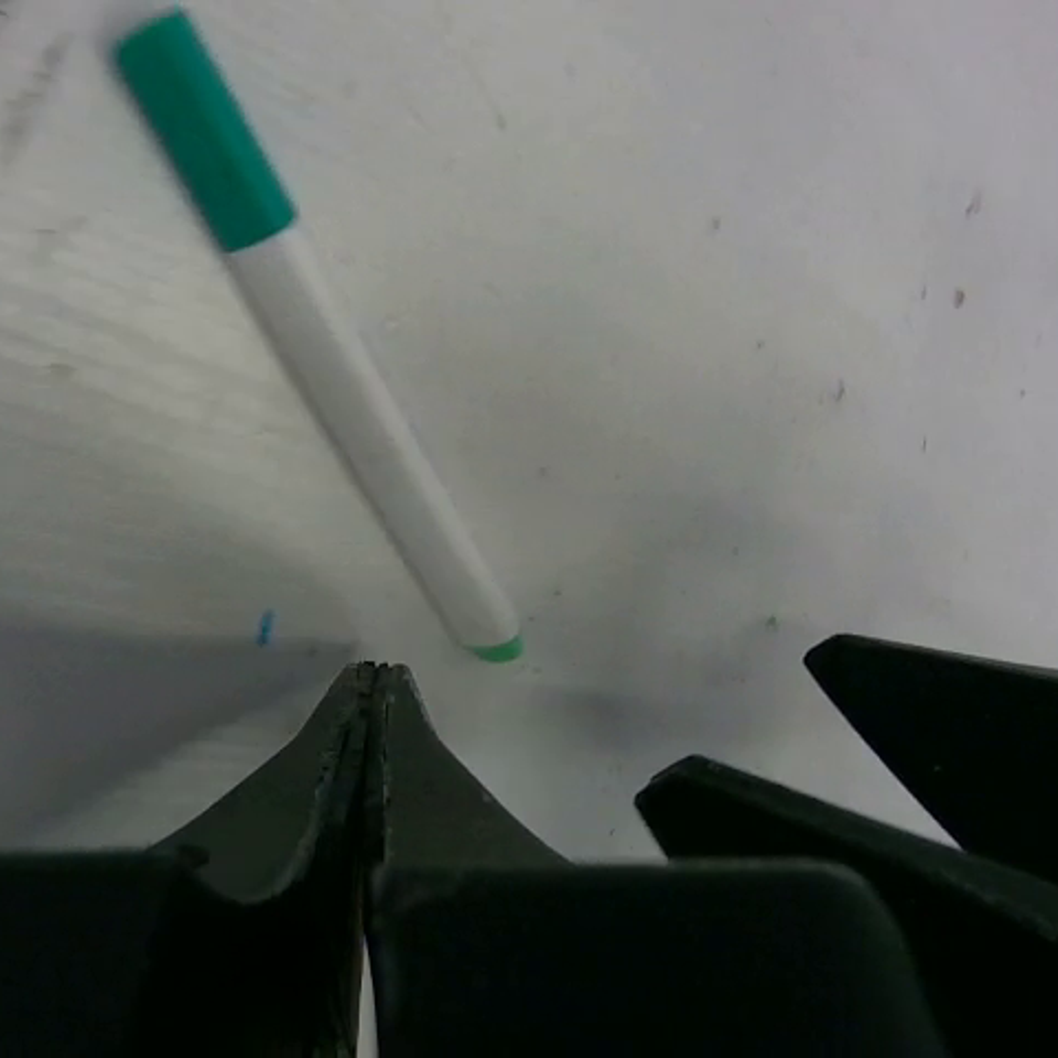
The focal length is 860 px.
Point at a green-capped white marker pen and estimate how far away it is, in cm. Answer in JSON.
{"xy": [173, 78], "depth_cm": 11.7}
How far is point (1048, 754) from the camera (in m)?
0.184
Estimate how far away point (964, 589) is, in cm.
32.0
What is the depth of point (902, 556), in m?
0.285
